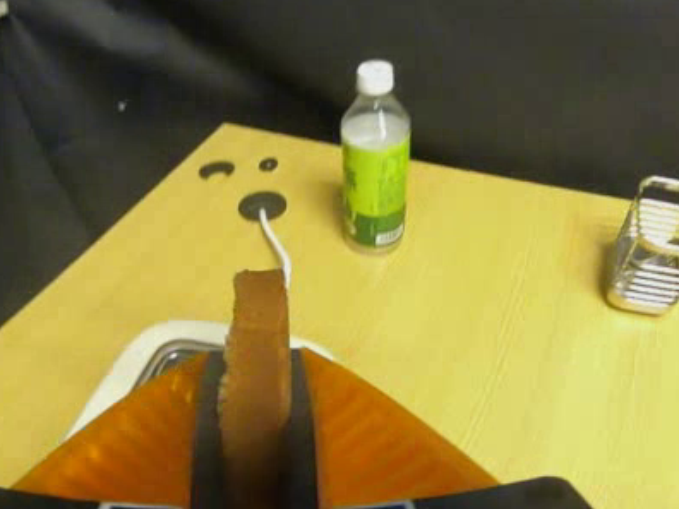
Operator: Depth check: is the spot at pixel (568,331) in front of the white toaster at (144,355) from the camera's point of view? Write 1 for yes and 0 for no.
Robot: 0
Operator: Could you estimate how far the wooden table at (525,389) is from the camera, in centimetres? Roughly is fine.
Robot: The camera is 43 centimetres from the wooden table at (525,389).
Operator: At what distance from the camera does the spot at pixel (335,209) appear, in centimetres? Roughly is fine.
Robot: About 62 centimetres.
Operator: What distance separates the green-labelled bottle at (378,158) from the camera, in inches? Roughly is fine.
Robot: 19 inches, roughly.
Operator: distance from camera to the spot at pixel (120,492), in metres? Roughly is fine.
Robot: Around 0.09 metres.
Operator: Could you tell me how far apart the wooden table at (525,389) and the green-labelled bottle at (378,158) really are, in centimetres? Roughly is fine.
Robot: Straight line: 26 centimetres.
